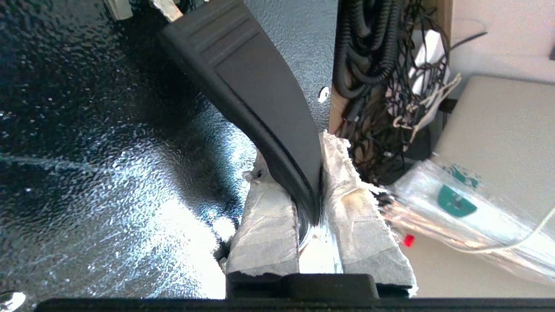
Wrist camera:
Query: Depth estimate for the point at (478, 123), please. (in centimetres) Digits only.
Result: 80.1
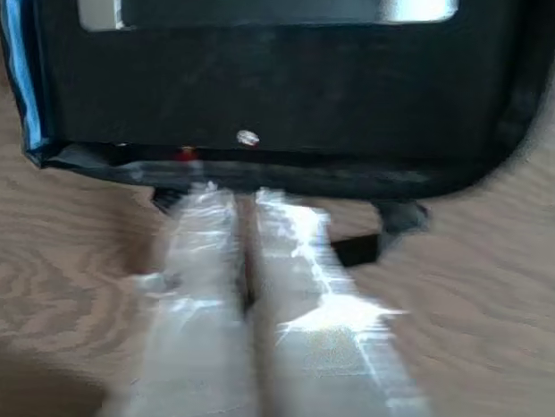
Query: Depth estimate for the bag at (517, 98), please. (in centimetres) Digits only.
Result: 30.5
